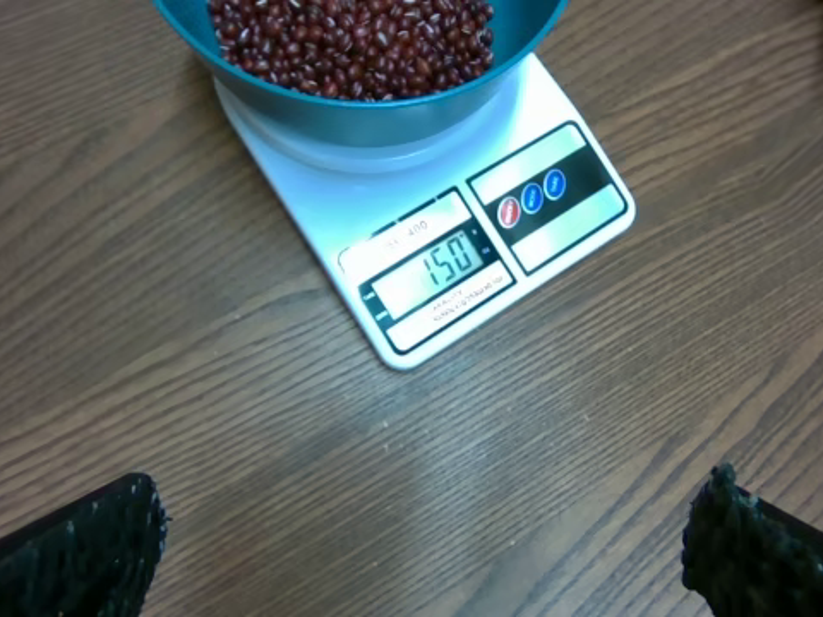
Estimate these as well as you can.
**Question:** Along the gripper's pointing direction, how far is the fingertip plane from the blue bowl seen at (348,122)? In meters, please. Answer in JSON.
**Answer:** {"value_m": 0.142}

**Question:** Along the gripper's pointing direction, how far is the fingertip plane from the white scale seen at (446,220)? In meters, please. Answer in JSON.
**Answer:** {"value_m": 0.188}

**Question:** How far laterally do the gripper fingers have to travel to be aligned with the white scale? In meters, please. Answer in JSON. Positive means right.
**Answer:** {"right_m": 0.005}

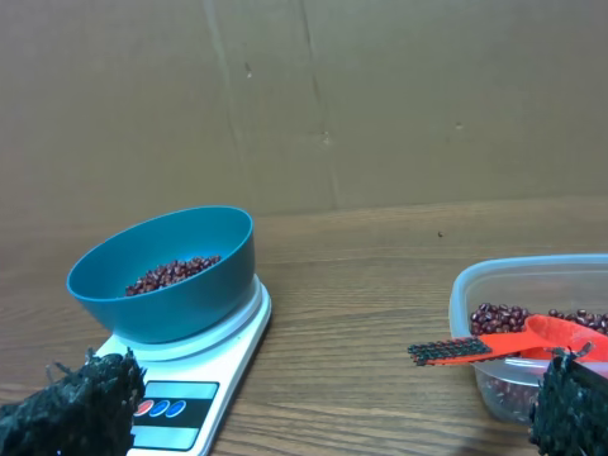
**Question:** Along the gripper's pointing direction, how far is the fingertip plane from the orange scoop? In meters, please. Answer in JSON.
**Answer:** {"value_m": 0.145}

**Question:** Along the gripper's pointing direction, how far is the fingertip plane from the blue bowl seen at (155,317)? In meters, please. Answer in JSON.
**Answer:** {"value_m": 0.189}

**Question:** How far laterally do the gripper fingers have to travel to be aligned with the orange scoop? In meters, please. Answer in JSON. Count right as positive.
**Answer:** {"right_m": 0.136}

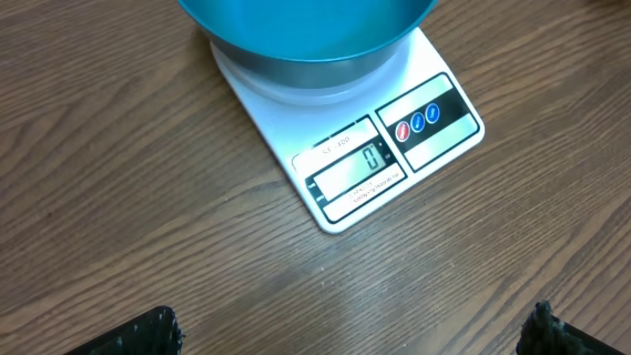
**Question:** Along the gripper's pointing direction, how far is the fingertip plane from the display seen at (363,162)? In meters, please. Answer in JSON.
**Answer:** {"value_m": 0.177}

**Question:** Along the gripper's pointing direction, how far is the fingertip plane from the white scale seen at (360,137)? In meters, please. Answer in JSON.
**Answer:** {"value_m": 0.187}

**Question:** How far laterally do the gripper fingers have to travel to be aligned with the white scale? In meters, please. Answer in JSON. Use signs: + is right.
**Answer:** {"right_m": 0.004}

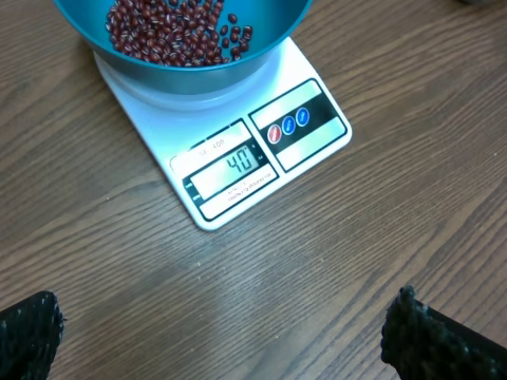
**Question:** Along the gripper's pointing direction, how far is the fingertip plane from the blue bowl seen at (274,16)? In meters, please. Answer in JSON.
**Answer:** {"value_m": 0.218}

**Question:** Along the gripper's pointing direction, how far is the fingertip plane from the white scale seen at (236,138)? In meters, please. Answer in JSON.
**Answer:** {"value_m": 0.188}

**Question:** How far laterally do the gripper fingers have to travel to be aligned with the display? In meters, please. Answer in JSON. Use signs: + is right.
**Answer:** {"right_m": 0.005}

